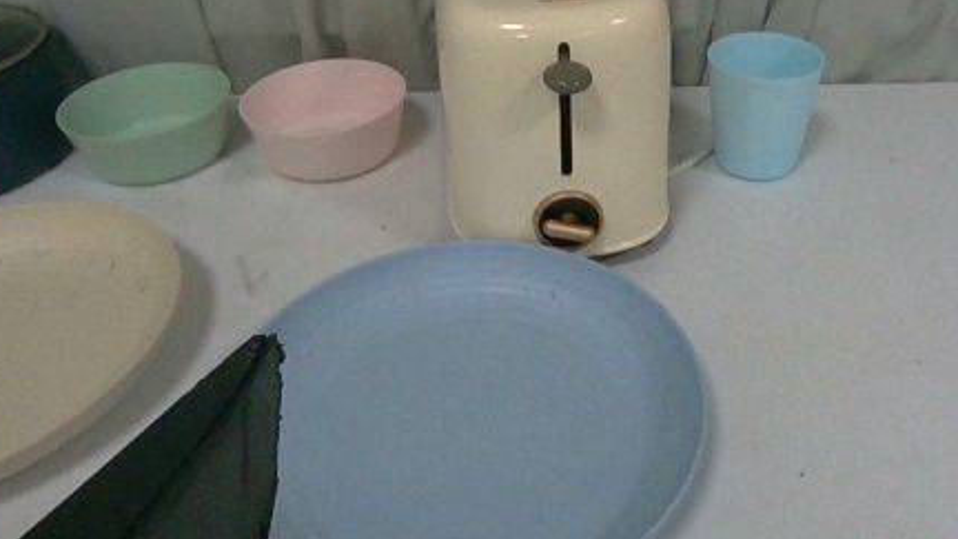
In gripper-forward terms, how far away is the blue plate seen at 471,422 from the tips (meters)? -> 0.221
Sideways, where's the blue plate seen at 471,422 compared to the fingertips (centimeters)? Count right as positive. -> -3.9
